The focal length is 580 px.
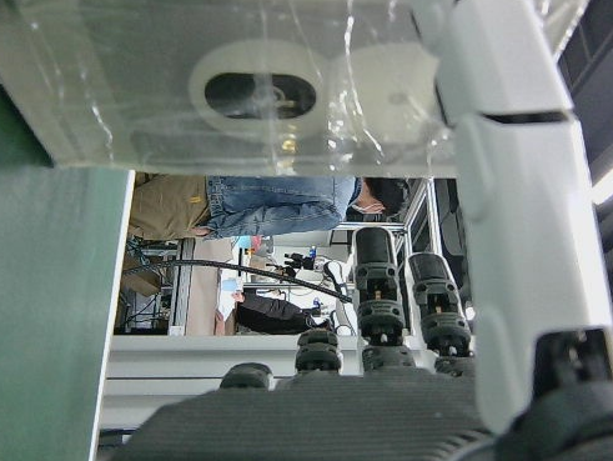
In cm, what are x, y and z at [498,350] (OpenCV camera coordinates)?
(2.6, 1.6, 7.7)

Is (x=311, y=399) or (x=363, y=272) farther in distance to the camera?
(x=363, y=272)

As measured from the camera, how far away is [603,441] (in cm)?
6.9

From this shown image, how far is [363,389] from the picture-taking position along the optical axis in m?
0.106

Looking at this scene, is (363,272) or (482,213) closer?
(482,213)

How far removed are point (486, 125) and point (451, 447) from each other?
48mm

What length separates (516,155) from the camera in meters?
0.081

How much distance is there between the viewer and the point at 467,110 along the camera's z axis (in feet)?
0.287

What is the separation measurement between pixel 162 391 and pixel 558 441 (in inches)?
14.48

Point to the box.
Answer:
(236,31)

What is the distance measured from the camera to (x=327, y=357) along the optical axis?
22.7cm

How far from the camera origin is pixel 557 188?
0.259ft

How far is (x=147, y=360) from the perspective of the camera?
41.0cm

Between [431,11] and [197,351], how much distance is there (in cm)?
35.4

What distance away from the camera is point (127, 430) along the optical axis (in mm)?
406

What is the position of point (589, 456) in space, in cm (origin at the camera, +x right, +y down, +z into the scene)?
(3.3, 2.7, 6.8)

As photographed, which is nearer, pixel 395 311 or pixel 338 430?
pixel 338 430
